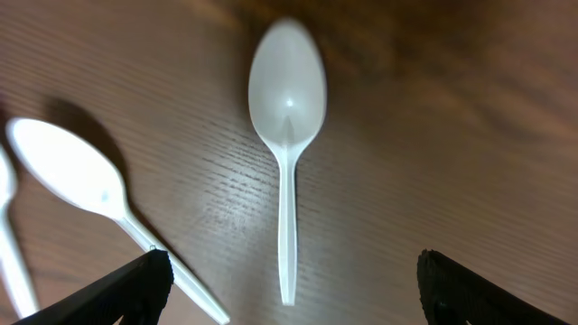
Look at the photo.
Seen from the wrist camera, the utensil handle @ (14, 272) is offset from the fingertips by 18 centimeters left.
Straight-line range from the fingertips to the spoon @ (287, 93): 8 centimeters.
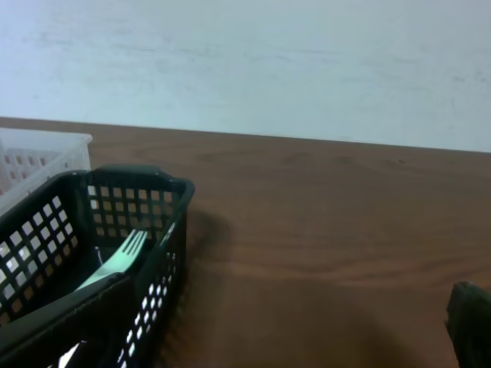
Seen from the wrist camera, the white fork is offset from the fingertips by 16 centimeters left.
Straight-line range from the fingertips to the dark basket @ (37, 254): 27 centimeters.
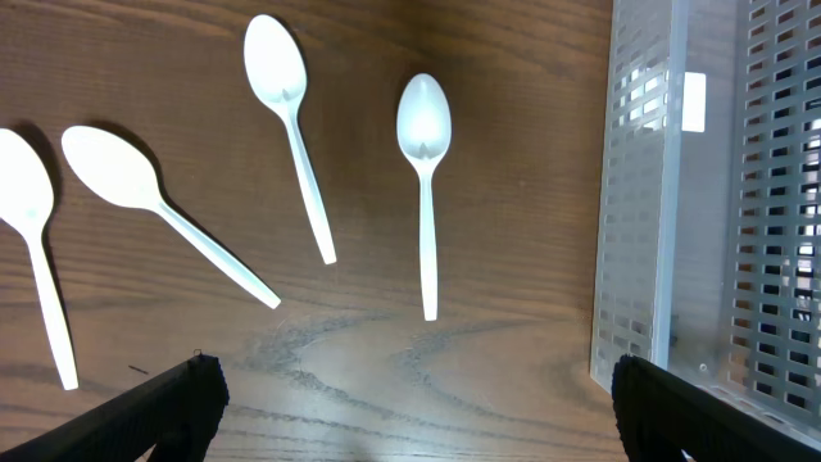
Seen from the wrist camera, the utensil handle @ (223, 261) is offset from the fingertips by 13 centimeters left.
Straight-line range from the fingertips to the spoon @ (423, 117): 22 centimeters.
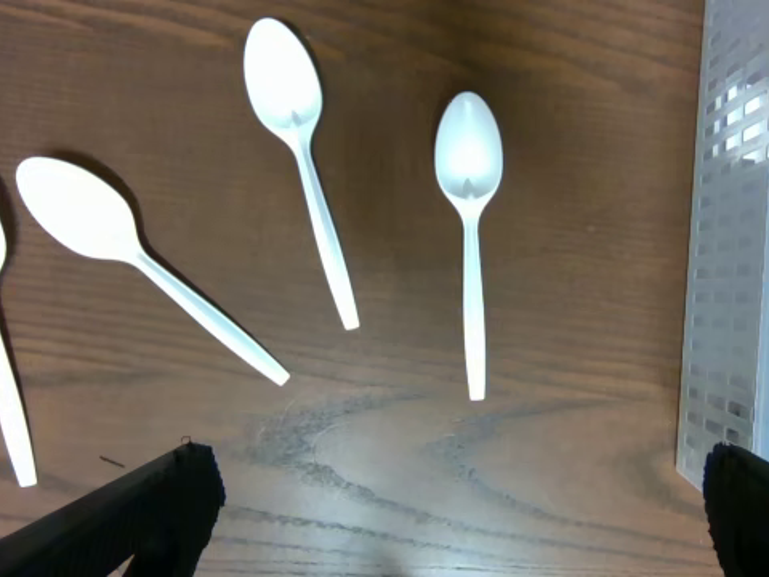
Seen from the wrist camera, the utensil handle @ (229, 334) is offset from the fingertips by 12 centimeters left.
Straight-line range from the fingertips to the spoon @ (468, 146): 22 centimeters.
